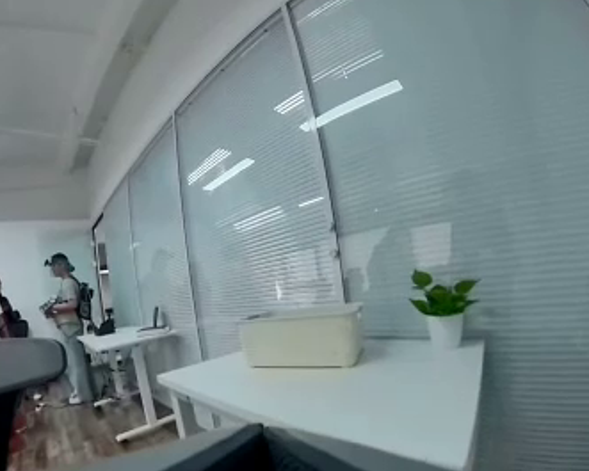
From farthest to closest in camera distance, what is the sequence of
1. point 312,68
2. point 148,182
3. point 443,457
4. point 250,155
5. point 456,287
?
point 148,182, point 250,155, point 312,68, point 456,287, point 443,457

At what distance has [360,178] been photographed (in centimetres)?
99.4

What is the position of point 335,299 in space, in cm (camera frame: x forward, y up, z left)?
(101.7, -24.5, -16.2)

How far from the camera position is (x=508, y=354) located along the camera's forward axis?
2.085ft

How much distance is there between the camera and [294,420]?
382 millimetres

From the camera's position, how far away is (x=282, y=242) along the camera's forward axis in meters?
1.203

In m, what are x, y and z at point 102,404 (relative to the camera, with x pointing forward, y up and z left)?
(1.902, -1.575, 1.903)

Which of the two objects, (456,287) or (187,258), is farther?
(187,258)

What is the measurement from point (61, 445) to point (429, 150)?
2807mm

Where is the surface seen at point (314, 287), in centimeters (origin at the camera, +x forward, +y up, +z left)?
(108.3, -20.8, -8.2)

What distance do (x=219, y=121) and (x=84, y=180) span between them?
11.693ft

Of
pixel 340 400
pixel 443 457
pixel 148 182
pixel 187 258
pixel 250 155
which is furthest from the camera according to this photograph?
pixel 148 182

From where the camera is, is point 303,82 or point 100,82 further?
point 100,82

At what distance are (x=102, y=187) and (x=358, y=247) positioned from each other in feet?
11.387

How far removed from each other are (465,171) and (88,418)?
307.3 centimetres

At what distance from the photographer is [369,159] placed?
3.197 feet

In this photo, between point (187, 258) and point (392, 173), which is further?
point (187, 258)

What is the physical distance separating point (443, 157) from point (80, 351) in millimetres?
3222

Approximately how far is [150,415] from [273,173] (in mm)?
1893

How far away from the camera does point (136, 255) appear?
7.581ft

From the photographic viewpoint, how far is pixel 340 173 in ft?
3.432

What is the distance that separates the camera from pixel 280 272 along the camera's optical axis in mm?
1202

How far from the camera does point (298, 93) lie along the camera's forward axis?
1.189 meters
